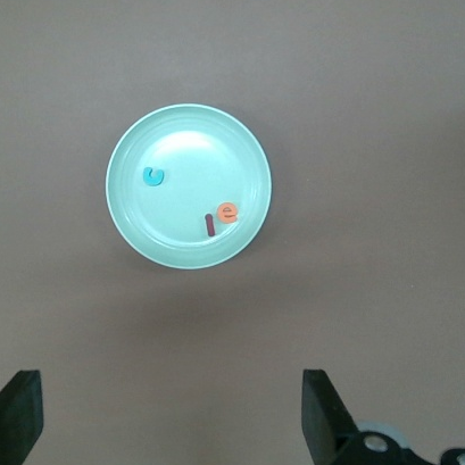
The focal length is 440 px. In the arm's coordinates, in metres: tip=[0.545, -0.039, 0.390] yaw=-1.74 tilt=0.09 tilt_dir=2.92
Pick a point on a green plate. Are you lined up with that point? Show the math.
Green plate: at (206, 159)
Where the gripper would land: (194, 208)
Error right in the picture ≈ 0.015 m
Error up in the picture ≈ 0.060 m
Picture right, in the arm's axes = (cos(yaw), sin(yaw)) = (cos(-1.74), sin(-1.74)) = (-0.168, -0.986)
Picture up, in the arm's axes = (-sin(yaw), cos(yaw)) = (0.986, -0.168)
Move = error right · picture right + error up · picture up = 0.015 · (-0.168, -0.986) + 0.060 · (0.986, -0.168) = (0.057, -0.025) m
Goal = tip + move = (0.545, -0.039) + (0.057, -0.025) = (0.602, -0.064) m
Length of the move = √(0.057² + (-0.025)²) = 0.062 m
Lined up (within 0.02 m)? 0.062 ≥ 0.02, so no
